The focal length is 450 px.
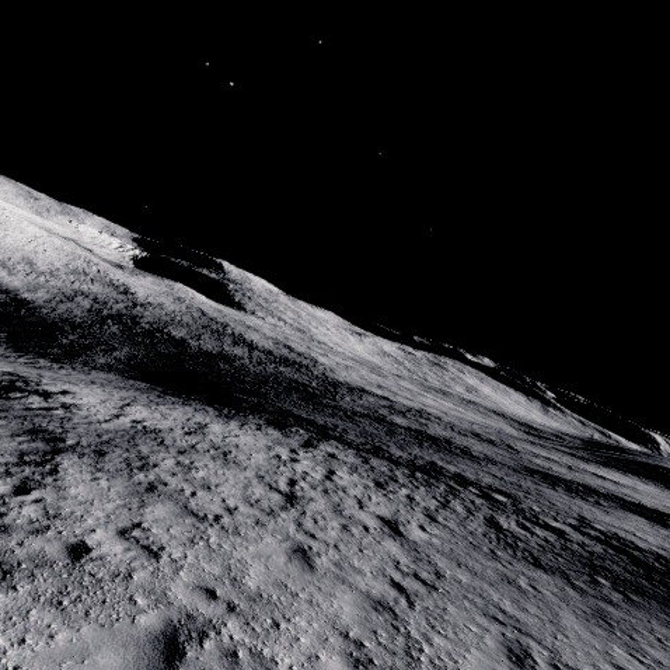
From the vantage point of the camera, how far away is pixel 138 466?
450 inches

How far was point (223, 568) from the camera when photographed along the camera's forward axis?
283 inches

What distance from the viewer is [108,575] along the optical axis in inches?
235

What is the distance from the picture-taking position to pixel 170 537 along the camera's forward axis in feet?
25.4

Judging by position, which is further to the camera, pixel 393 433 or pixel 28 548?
pixel 393 433

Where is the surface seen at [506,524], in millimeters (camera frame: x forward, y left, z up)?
(17359, -6808, -7634)

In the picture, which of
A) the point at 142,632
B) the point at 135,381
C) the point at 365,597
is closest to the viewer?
the point at 142,632

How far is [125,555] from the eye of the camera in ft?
21.8

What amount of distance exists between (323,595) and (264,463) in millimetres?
9288

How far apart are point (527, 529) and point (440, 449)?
19.5m

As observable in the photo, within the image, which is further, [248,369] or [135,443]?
[248,369]

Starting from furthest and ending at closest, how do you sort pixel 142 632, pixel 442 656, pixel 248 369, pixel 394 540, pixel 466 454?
pixel 248 369 > pixel 466 454 > pixel 394 540 > pixel 442 656 > pixel 142 632

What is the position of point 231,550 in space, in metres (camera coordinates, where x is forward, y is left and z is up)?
(8.01, 1.89, -4.01)

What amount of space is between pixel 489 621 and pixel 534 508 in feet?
51.5

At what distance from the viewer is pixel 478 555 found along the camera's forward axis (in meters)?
12.5

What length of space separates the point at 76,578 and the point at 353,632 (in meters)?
3.98

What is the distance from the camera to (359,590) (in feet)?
26.2

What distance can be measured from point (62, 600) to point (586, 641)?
31.7ft

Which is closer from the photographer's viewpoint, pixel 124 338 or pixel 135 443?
pixel 135 443

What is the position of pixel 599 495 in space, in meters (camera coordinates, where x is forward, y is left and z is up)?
(31.90, -19.14, -11.83)

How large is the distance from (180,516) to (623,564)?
1571cm

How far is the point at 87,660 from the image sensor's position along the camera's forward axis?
14.1 ft

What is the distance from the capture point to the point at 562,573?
12.9 m
